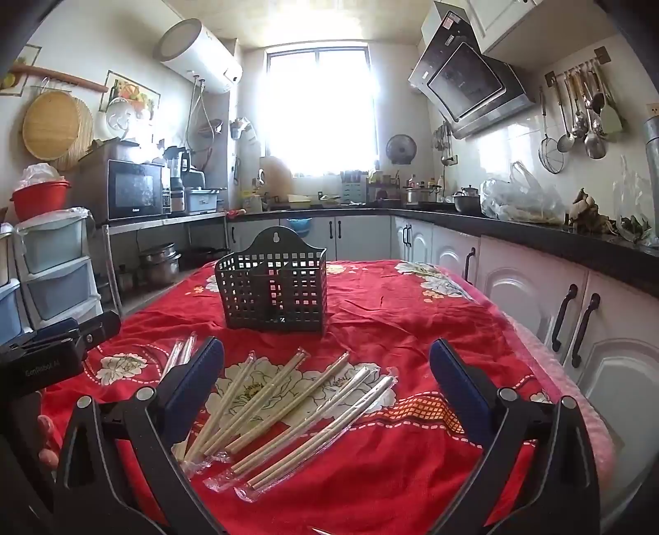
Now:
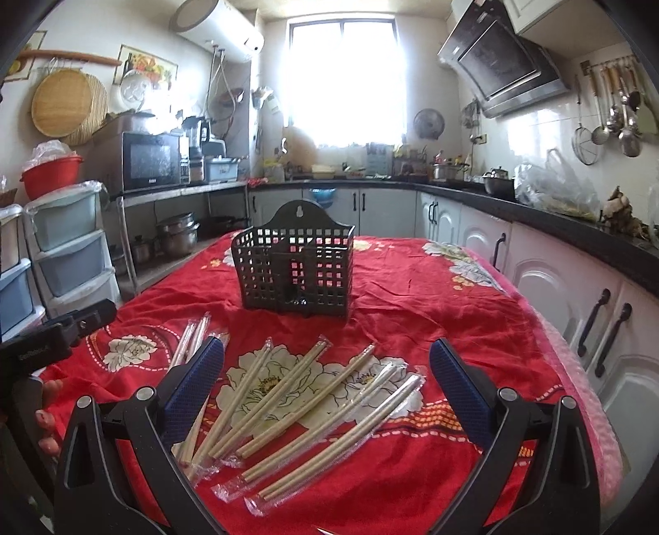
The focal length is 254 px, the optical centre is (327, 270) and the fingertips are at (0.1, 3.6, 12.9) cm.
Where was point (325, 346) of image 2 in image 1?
[303, 357]
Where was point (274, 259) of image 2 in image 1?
[255, 281]
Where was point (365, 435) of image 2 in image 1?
[343, 428]
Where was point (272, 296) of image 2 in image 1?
[254, 315]
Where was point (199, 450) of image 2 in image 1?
[190, 449]
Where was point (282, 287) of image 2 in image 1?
[262, 307]
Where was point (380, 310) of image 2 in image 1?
[353, 324]
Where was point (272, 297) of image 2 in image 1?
[253, 317]
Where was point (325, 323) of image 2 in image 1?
[303, 337]
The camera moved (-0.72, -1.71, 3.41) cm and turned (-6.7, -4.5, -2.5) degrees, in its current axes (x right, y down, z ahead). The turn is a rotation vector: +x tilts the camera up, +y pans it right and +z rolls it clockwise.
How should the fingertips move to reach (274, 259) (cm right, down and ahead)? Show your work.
Same point in image 1: (255, 281)
Lens distortion: small
With the camera's turn undone = (255, 281) rotated by (6.7, 4.5, 2.5) degrees = (276, 249)
Parallax in y = 249 − 259 = -10 px
Pixels from centre = 249 − 270 = -21 px
Depth = (focal length × move down − pixels from centre × move ahead) ÷ parallax = (254 × (-1.71) − (-21) × 3.41) ÷ (-10) = (-434.34 − (-71.61)) ÷ (-10) = -362.73 ÷ (-10) = 36.3 cm
Right of the camera = (x − centre x) × depth ÷ focal length = (274 − 327) × 36.3 ÷ 254 = -7.6 cm
Down from the camera = (y − centre y) × depth ÷ focal length = (259 − 270) × 36.3 ÷ 254 = -1.6 cm
Offset = (right, down, depth) − fingertips = (-7.6, -1.6, 36.3) − (0.1, 3.6, 12.9) = (-7.7, -5.2, 23.4) cm
Between the fingers? no
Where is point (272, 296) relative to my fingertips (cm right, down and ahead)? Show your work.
Same point in image 1: (254, 315)
Lens distortion: too large to triangulate
Depth by eye ≈ 38.5 cm
Right of the camera ≈ -8.5 cm
Down from the camera ≈ 3.9 cm
Offset = (right, down, depth) − fingertips = (-8.5, 3.9, 38.5) − (0.1, 3.6, 12.9) = (-8.6, 0.3, 25.6) cm
Between the fingers? no
